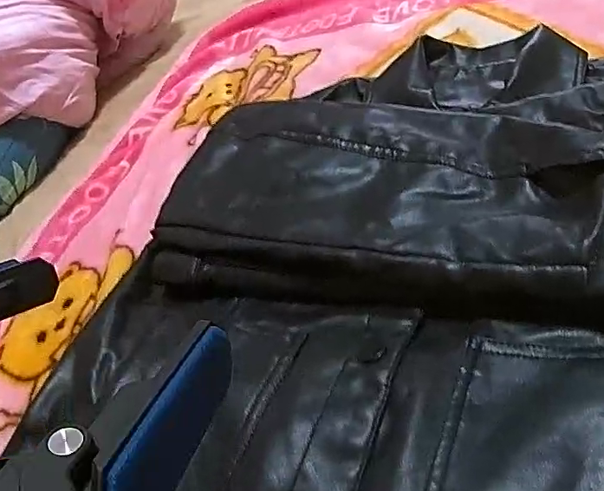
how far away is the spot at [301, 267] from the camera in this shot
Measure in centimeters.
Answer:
approx. 32 centimeters
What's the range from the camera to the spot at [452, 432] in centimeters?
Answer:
approx. 22 centimeters
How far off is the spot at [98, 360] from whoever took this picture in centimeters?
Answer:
approx. 35 centimeters
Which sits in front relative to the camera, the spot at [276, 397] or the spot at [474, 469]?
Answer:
the spot at [474, 469]
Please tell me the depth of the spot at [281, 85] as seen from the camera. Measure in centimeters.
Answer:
approx. 62 centimeters
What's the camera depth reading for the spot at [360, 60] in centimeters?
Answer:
approx. 59 centimeters
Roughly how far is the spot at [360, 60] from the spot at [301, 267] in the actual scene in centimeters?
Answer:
approx. 36 centimeters
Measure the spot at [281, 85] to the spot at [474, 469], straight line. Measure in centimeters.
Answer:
approx. 51 centimeters
